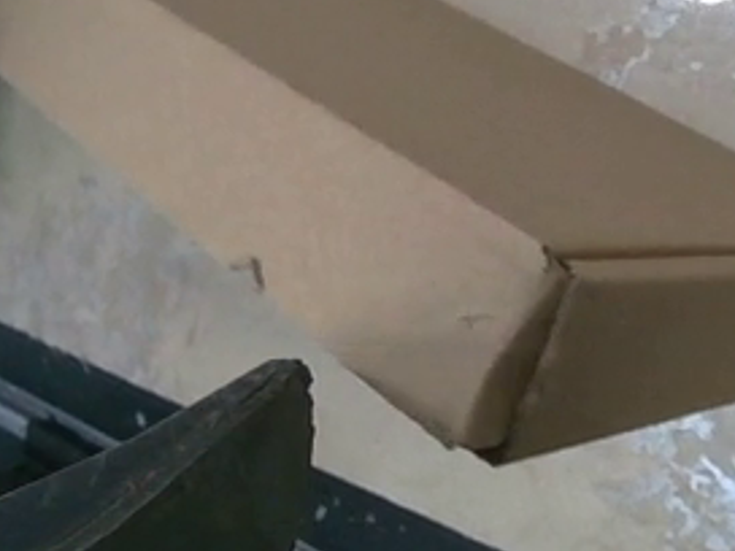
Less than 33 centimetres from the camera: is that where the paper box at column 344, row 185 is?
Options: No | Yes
Yes
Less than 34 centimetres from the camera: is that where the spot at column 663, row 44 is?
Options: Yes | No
Yes
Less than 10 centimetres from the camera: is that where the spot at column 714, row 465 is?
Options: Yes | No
No
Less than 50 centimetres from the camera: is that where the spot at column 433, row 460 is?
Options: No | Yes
Yes
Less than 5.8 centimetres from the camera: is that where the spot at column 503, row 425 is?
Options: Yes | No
No
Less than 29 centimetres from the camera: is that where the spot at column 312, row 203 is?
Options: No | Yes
Yes
